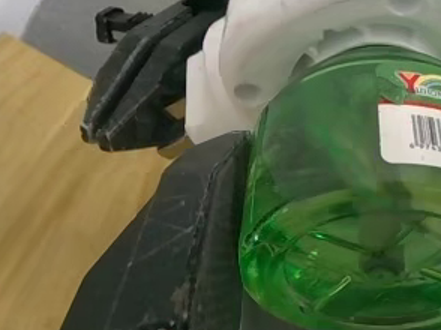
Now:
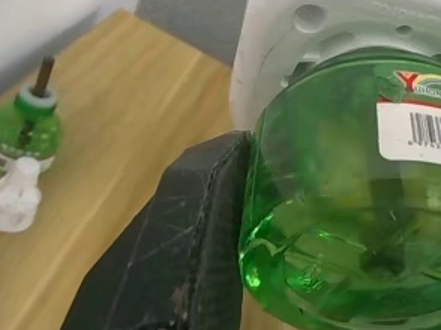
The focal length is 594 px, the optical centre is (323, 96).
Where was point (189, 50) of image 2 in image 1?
[79, 79]
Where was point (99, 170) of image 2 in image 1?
out of view
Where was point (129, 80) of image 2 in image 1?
[8, 113]
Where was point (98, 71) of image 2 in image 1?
out of view
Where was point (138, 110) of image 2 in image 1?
[16, 147]
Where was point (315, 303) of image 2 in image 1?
on the gripper
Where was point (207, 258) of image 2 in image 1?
on the gripper
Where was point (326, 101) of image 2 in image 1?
on the gripper
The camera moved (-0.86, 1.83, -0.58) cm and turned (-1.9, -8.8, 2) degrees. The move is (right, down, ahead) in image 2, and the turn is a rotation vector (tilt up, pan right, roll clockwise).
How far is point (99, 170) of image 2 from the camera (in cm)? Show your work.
In image 1: out of view, so can't triangulate
Depth by eye: about 39.0 cm
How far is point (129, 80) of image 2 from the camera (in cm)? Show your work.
In image 1: (8, 113)
Lens distortion: small
Corrected for the turn = (8, 113) rotated by (1.9, 8.8, -2) degrees = (117, 102)
Disparity in y = 102 - 80 = 22 px
Pixels from centre = 102 - 96 = 6 px
Depth = (focal length * move down - pixels from centre * move ahead) / disparity = (594 * 1.83 - 6 * (-0.58)) / 22 = (1087.02 - (-3.48)) / 22 = 1090.5 / 22 = 49.6 cm
